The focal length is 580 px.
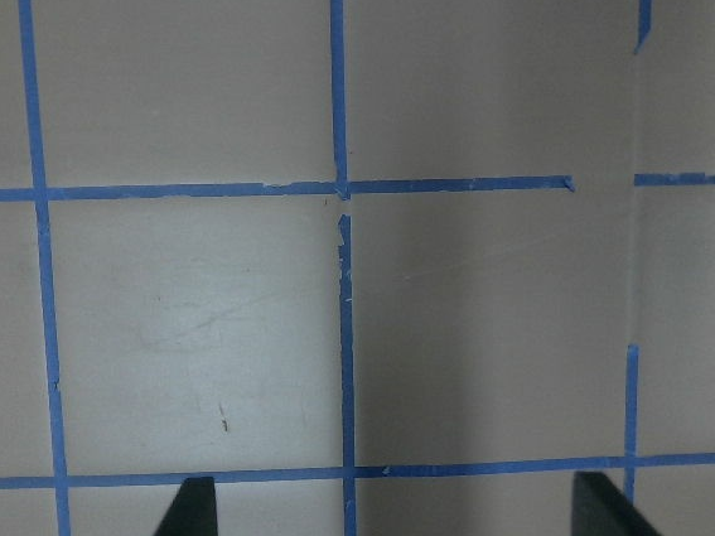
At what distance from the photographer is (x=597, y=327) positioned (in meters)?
0.491

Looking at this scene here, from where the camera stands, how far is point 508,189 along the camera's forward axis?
1.564 ft

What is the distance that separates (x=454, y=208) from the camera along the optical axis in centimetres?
47.6

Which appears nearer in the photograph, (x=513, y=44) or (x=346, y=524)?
(x=513, y=44)

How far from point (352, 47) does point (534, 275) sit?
234mm

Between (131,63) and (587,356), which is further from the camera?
(587,356)

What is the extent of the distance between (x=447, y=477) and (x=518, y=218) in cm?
22.6

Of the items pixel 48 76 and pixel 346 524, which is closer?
pixel 48 76

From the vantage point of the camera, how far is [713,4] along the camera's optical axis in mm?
471

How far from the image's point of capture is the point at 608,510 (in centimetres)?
12.5

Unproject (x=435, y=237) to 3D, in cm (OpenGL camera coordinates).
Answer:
(6.4, 2.5, -47.8)

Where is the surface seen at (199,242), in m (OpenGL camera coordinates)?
(-0.127, 0.020, -0.470)

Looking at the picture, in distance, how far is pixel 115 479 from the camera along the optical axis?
19.08 inches

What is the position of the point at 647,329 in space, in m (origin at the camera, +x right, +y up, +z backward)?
(0.242, -0.052, -0.493)

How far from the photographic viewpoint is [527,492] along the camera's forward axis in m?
0.501

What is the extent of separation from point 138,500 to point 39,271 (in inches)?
8.14

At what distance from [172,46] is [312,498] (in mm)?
386

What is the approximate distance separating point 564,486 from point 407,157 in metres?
0.310

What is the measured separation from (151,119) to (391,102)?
7.47 inches

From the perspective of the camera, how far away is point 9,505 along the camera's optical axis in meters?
0.482

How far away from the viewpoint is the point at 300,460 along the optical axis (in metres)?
0.490
